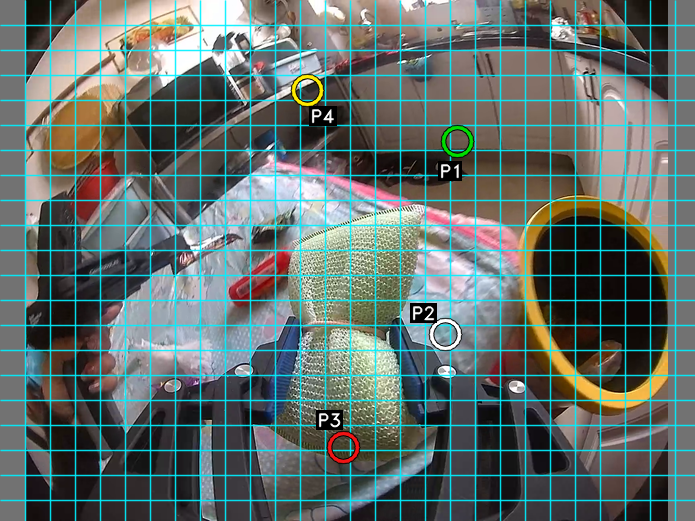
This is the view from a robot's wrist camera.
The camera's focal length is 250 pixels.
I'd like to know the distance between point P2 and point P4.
roughly 174.2 cm
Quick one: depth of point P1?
roughly 119.9 cm
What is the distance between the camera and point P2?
roughly 16.2 cm
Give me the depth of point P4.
roughly 135.6 cm
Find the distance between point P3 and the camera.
roughly 7.5 cm
